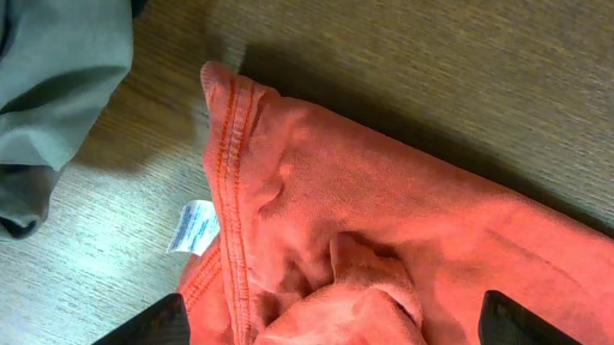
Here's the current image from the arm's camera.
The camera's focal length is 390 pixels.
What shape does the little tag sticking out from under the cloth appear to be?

The visible part of the tag is roughly four-sided.

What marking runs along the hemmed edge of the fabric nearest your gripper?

Parallel lines of stitching run along the hem.

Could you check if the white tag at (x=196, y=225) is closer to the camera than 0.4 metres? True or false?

true

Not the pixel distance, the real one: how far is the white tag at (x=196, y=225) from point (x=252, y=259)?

approximately 0.043 metres

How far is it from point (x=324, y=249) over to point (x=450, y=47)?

approximately 0.102 metres

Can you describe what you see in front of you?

A crumpled red piece of fabric with a small pale tag lies on a brownish-grey surface, with dark grey fabric at the upper left and dark gripper tips at the bottom edge.

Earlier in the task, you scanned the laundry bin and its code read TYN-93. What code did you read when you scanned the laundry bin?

TYN-93

